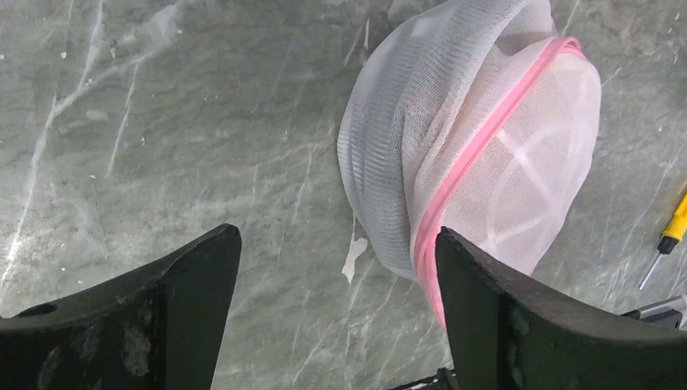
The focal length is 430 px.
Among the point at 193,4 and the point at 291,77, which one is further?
the point at 291,77

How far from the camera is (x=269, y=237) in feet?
0.864

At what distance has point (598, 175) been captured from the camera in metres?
0.389

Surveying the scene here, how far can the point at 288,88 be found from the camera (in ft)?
0.795

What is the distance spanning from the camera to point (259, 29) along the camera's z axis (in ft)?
0.744

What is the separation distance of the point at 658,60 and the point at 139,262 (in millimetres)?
462

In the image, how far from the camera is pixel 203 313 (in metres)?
0.115

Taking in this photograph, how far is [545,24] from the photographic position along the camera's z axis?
19.4cm

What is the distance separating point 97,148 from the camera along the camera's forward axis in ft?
0.689

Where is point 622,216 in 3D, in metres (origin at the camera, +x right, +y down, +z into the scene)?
(0.285, 0.022, 0.425)

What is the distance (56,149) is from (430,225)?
17.9 centimetres

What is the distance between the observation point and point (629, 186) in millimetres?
415

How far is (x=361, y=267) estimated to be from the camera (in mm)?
299

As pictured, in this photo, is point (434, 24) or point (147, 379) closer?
point (147, 379)

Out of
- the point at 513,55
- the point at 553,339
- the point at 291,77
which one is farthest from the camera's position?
the point at 291,77

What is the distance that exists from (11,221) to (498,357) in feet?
0.734

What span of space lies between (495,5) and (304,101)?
0.115 metres

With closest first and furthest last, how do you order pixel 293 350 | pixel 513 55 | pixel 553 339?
pixel 553 339, pixel 513 55, pixel 293 350

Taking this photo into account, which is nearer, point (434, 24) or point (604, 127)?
point (434, 24)

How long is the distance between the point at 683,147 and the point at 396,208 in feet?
1.371

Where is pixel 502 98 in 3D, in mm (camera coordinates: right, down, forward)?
(67, -40, 175)

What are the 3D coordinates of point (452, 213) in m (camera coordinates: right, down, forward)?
(0.049, 0.008, 0.191)

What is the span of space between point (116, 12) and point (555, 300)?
0.215 meters
